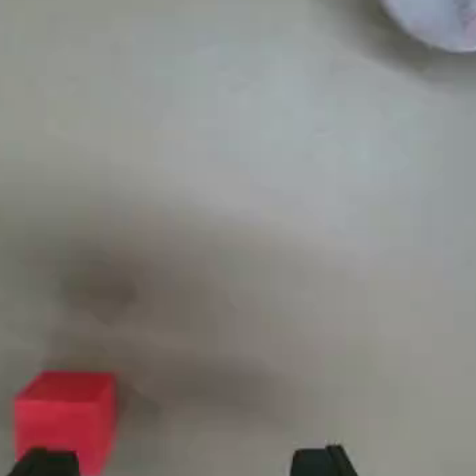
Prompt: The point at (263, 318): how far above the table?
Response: 0.0 cm

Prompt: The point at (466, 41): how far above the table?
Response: 1.5 cm

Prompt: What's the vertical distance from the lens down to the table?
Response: 23.4 cm

